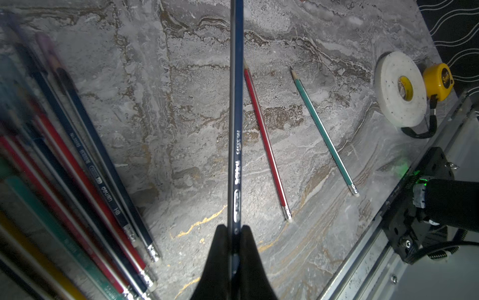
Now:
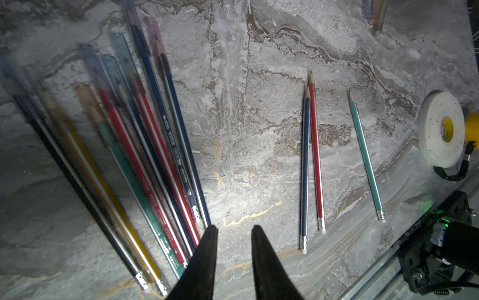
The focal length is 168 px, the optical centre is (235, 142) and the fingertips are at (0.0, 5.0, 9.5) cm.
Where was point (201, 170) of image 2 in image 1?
[133, 184]
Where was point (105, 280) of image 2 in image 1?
out of view
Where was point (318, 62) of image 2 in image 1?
[250, 46]
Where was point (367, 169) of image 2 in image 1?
[328, 144]
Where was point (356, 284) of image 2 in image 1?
[341, 268]
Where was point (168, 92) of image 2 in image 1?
[74, 108]
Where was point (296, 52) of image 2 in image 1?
[224, 41]
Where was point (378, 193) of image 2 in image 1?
[345, 167]
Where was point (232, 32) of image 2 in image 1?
[145, 32]
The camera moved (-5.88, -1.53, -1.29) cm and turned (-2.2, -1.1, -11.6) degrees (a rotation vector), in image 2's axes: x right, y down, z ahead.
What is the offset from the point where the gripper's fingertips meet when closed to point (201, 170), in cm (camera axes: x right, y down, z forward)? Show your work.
In image 1: (133, 184)
Lens distortion: small
Without the rotation = (133, 184) rotated by (2.2, 1.1, 11.6) degrees = (132, 156)
Disparity in x = 132 − 201 = -69 px
Pixels from centre = 132 − 235 = -103 px
Depth = (focal length × move right − pixels from centre × move ahead) ÷ disparity = (168 × (-5.88) − (-103) × (-1.29)) ÷ (-69) = (-987.84 − 132.87) ÷ (-69) = -1120.71 ÷ (-69) = 16.2 cm
Right of the camera ≈ -3.3 cm
Down from the camera ≈ 2.5 cm
Offset = (right, down, depth) − fingertips = (-3.3, 2.5, 16.2) − (0.0, 5.0, 9.5) = (-3.3, -2.5, 6.7) cm
Between the fingers? no
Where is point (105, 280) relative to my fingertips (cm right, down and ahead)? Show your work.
In image 1: out of view, so can't triangulate
Depth ≈ 13.6 cm
Right of the camera ≈ -10.6 cm
Down from the camera ≈ 10.5 cm
Offset = (right, down, depth) − fingertips = (-10.6, 10.5, 13.6) − (0.0, 5.0, 9.5) = (-10.6, 5.5, 4.1) cm
Between the fingers? no
